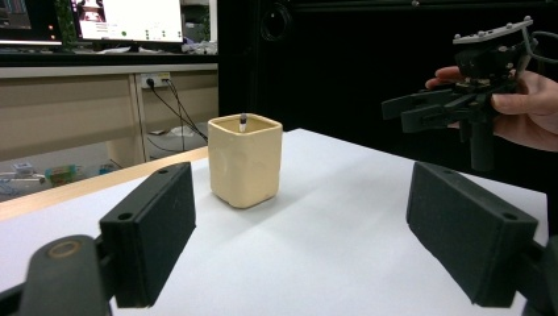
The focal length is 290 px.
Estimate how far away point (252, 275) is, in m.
0.28
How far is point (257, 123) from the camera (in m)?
0.42
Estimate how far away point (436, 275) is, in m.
0.29
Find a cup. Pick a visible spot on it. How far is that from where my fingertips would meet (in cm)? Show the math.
Where the fingertips would meet: pixel (303, 177), depth ≈ 11.4 cm
Cup: pixel (245, 159), depth ≈ 35.0 cm
Ahead = object depth - fingertip depth = 35.0 - 11.4 = 23.6 cm
Right of the fingertips ≈ -5.1 cm
Down from the fingertips ≈ -0.5 cm
Straight-line distance = √(ahead² + right² + down²) = √(23.6² + (-5.1)² + (-0.5)²) = 24.1 cm
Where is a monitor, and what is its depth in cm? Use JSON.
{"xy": [128, 20], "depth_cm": 169.1}
